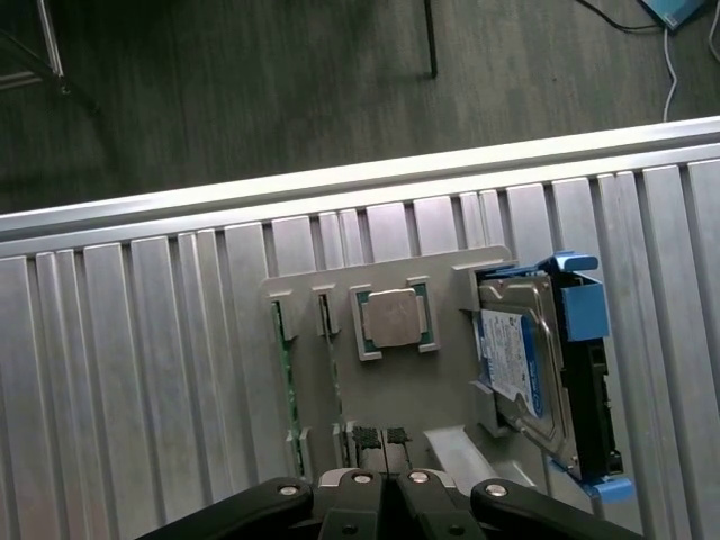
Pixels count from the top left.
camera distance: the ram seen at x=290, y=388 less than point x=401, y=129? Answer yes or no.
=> Yes.
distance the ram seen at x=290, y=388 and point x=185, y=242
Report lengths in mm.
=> 150 millimetres.
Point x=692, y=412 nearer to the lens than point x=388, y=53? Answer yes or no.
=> Yes.
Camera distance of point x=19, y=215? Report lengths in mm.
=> 367 millimetres.
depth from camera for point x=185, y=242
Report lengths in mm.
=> 369 millimetres.
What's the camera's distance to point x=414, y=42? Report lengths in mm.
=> 1250 millimetres.
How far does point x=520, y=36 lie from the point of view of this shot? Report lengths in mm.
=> 1262 millimetres.
